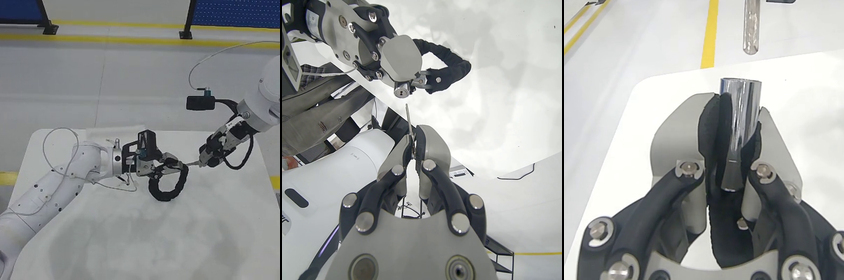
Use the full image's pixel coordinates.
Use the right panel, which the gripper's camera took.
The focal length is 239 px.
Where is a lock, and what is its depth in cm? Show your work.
Location: (739, 108)
Endpoints: (735, 191), (741, 78)
Size in pixels = √((741 − 735)² + (191 − 78)²) = 113 px
Actual size ≈ 4.8 cm
Depth = focal length × actual size / size in pixels = 239 × 4.8 / 113 = 10.2 cm
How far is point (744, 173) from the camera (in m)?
0.102
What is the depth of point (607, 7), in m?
3.311
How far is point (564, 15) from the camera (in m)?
2.754
